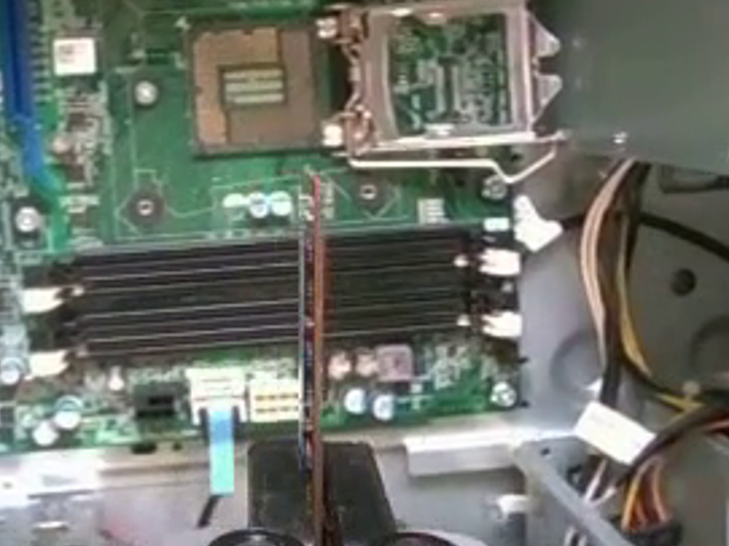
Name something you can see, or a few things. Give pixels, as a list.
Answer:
- ram (310, 310)

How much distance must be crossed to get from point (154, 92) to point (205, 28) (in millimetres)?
27

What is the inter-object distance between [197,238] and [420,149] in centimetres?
7.9

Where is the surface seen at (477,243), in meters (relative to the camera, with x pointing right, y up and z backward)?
(0.036, 0.010, -0.359)

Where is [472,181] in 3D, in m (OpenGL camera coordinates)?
(0.036, 0.031, -0.366)

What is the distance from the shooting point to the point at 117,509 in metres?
0.378

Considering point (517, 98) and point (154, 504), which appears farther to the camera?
point (154, 504)

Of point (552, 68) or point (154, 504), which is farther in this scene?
point (154, 504)

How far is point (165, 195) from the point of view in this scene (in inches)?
13.70

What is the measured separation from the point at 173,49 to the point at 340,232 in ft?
0.269

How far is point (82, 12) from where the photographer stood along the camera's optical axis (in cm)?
33.3

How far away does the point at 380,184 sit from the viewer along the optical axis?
0.360 meters

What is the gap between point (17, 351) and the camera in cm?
34.8

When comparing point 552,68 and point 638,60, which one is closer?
point 638,60

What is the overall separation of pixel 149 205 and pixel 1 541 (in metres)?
0.118

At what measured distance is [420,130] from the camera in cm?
35.8

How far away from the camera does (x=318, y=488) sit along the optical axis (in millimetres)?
155

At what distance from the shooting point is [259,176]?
1.158 ft
